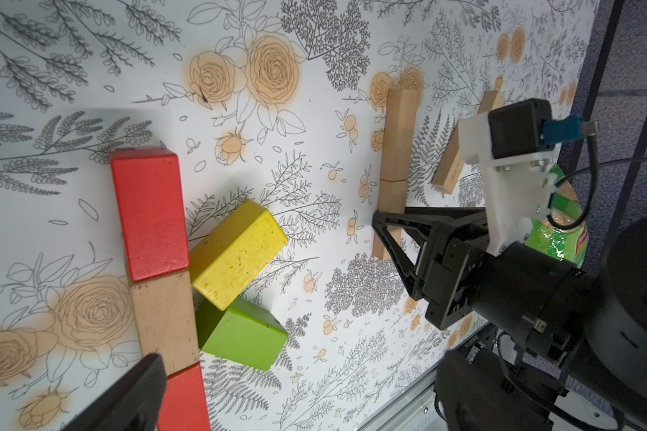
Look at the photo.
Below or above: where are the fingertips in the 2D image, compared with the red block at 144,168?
below

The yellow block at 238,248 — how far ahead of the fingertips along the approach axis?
about 7.6 centimeters

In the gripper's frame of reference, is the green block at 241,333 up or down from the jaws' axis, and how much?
down: 6.4 centimeters

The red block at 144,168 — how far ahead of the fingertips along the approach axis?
about 6.2 centimeters

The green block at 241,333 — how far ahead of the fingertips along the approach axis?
about 6.6 centimeters

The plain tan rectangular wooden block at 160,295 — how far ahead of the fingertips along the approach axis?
about 5.0 centimeters

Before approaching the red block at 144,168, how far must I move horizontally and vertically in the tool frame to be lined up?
left: 7.1 centimeters, up: 4.3 centimeters

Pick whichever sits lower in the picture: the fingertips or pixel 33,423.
pixel 33,423

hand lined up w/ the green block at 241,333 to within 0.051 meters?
no

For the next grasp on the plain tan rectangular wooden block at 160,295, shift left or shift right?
left

